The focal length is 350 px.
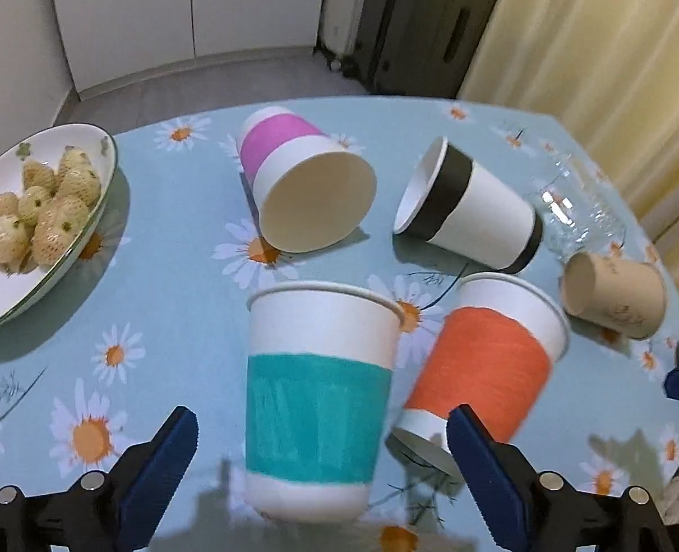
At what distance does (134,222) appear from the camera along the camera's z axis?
220 millimetres

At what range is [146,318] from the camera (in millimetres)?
185

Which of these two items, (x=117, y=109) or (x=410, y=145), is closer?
(x=410, y=145)

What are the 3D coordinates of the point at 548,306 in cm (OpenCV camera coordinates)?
(10.6, 1.2, 15.3)

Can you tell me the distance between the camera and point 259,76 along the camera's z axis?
1.136 metres

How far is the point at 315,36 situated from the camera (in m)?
1.222

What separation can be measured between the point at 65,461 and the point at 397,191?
303 mm

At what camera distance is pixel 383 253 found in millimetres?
239

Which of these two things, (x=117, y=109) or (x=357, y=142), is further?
(x=117, y=109)

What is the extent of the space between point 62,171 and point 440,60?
111.9 centimetres

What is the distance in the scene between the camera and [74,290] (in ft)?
0.605

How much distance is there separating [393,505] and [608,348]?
23.4 centimetres

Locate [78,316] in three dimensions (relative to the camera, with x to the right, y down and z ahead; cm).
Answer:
(-16.8, 2.1, 17.6)

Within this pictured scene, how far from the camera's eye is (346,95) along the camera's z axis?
1137 millimetres

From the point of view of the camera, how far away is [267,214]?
184mm

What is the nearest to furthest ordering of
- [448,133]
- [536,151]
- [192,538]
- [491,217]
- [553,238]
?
1. [192,538]
2. [491,217]
3. [553,238]
4. [448,133]
5. [536,151]

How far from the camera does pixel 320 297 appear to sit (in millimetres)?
131

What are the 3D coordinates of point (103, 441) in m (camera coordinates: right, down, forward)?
(-0.131, 0.087, 0.143)

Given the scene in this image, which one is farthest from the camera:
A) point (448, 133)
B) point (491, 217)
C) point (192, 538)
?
point (448, 133)

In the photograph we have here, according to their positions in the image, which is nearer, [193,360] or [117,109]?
[193,360]

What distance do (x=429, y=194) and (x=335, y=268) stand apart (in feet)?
0.249

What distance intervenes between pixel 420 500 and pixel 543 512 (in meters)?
0.121

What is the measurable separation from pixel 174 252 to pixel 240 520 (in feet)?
0.555
